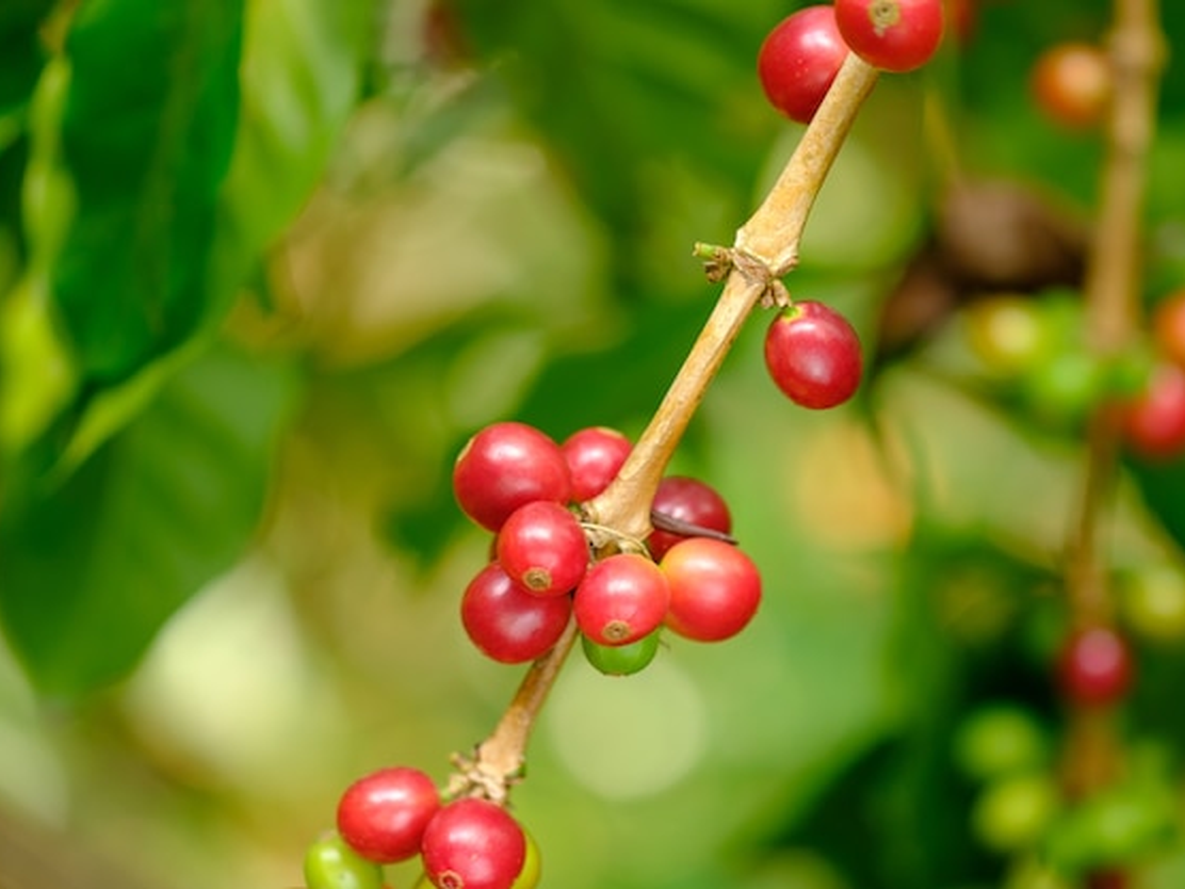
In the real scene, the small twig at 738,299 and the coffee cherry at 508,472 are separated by thirty-three millimetres, point to point.
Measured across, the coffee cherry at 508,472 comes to thirteen millimetres.
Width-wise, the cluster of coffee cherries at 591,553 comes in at thirty-six millimetres.
